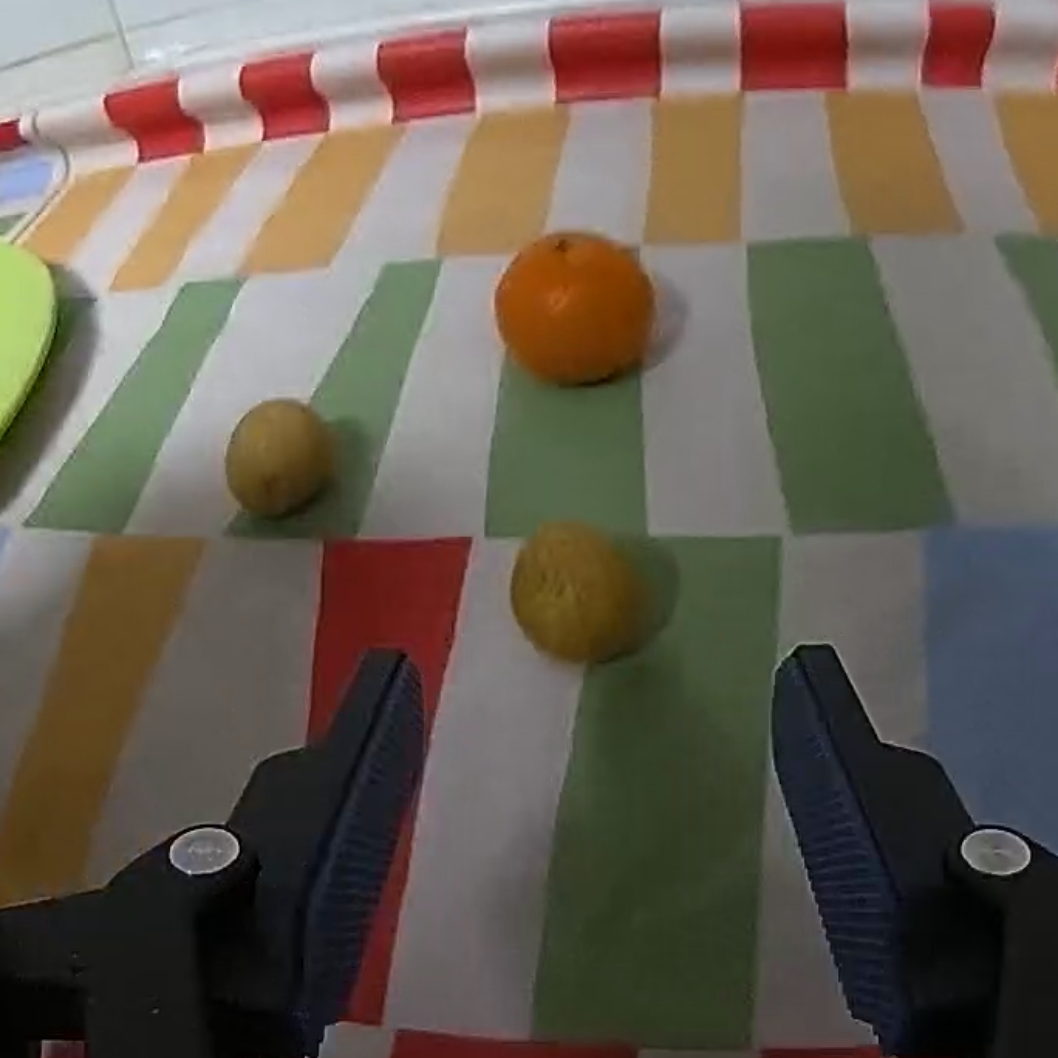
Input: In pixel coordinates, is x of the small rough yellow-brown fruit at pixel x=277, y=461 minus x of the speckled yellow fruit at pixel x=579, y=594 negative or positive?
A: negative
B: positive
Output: A
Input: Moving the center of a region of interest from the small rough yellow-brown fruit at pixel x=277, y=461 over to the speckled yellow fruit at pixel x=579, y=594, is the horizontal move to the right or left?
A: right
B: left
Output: A
